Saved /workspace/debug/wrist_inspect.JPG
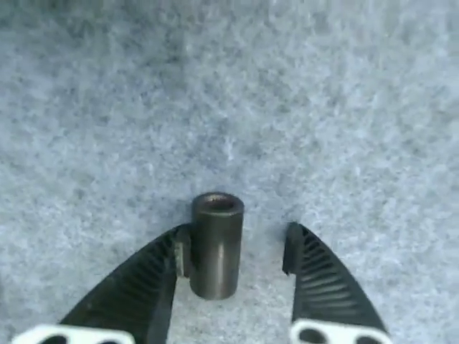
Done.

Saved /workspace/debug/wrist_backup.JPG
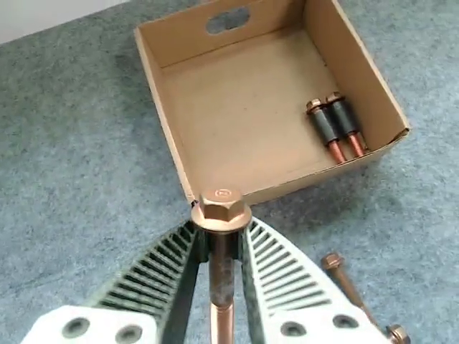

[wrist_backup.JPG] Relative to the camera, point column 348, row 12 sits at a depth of 13.9 inches.
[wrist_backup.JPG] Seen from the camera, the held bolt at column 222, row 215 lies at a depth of 4.3 inches.
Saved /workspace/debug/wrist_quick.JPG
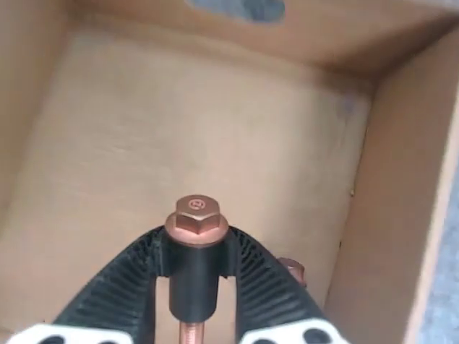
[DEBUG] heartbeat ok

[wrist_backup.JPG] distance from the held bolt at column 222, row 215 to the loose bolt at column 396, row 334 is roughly 8.9 inches
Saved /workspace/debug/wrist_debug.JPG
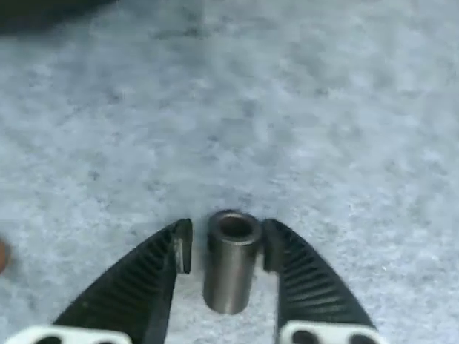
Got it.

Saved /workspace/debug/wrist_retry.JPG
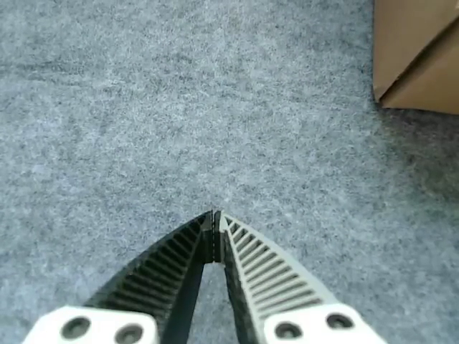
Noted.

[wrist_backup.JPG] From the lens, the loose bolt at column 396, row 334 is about 9.9 inches away.
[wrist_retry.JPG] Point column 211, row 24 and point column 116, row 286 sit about 5.2 inches from each other.
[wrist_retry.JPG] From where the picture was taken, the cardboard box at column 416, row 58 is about 4.5 inches away.
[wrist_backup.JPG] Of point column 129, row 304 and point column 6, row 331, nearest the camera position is point column 129, row 304.
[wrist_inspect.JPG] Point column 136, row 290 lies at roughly 3.5 inches from the camera.
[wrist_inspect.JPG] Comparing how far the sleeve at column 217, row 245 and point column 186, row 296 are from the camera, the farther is point column 186, row 296.
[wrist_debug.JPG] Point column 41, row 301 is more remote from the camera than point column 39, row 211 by 1.0 inches.
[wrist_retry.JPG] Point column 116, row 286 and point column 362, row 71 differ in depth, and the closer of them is point column 116, row 286.
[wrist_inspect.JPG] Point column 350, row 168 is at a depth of 4.6 inches.
